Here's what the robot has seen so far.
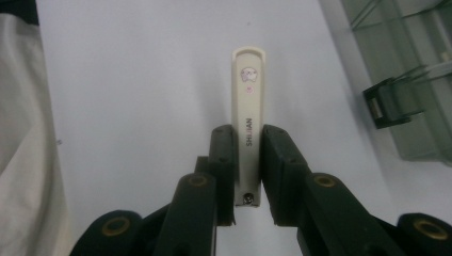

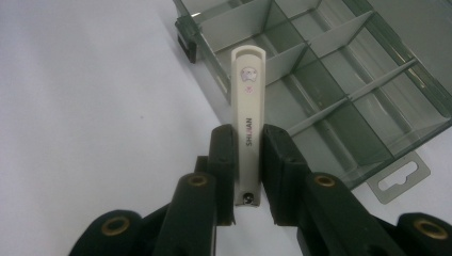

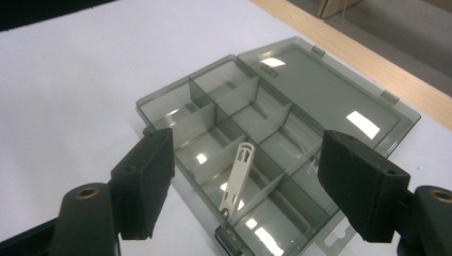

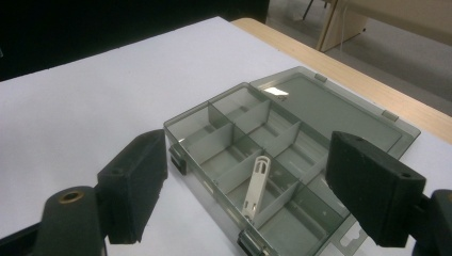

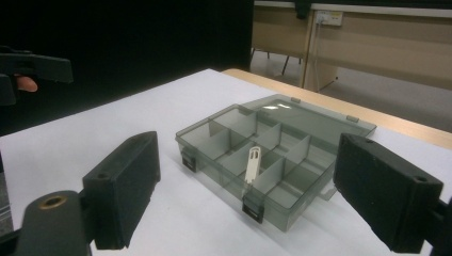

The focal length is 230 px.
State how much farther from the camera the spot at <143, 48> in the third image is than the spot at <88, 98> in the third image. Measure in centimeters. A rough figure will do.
6 cm
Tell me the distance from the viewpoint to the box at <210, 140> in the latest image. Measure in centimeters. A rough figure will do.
32 cm
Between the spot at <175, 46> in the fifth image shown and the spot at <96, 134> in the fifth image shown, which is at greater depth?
the spot at <175, 46> in the fifth image shown
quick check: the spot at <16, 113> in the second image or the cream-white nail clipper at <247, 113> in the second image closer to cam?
the cream-white nail clipper at <247, 113> in the second image
